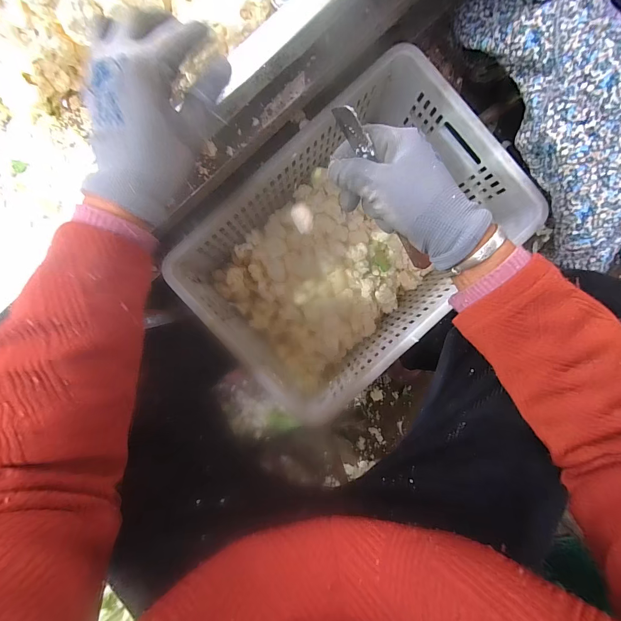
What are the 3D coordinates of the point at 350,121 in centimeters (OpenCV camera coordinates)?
(3.1, -14.6, 24.6)

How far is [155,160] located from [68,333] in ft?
0.41

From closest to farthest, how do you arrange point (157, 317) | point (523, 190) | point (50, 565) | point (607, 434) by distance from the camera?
point (50, 565), point (607, 434), point (523, 190), point (157, 317)

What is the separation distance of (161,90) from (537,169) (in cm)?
49.4

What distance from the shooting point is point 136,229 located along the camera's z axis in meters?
0.22

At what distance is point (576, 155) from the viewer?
38.0cm

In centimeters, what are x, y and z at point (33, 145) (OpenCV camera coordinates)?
(-32.1, -19.2, 36.9)

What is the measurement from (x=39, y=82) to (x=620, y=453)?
590 mm

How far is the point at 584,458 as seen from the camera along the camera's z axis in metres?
0.23

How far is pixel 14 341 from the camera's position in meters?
0.20

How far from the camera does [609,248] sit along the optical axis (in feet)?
1.31

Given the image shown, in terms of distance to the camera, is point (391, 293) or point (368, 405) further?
point (368, 405)

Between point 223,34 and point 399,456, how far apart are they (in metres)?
0.49

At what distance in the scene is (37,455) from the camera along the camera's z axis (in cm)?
19.4

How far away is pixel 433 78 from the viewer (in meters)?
0.48

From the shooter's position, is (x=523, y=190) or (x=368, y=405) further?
(x=368, y=405)

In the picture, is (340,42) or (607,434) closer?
(607,434)

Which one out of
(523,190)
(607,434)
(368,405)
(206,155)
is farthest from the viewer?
(368,405)

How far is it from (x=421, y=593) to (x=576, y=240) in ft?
1.44

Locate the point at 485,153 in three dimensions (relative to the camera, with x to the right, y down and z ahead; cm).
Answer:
(27.6, -24.8, 50.4)

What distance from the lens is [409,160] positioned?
235 mm

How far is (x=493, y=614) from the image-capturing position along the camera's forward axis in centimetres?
14.1

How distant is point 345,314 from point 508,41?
451 mm
